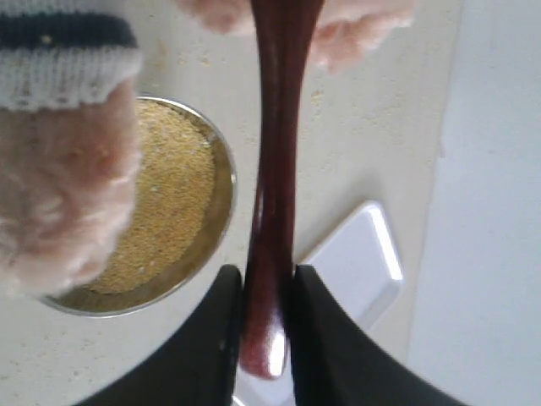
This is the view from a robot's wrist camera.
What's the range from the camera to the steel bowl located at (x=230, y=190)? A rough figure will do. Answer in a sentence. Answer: The camera sees the steel bowl located at (x=230, y=190) at a depth of 0.29 m.
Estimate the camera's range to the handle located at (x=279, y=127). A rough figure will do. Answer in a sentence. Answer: Looking through the camera, the handle located at (x=279, y=127) is about 0.10 m away.
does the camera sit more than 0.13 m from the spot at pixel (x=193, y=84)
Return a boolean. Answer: true
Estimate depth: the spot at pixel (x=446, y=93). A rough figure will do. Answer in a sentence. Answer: The spot at pixel (x=446, y=93) appears at a camera distance of 0.52 m.
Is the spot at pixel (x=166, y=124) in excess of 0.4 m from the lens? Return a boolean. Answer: false
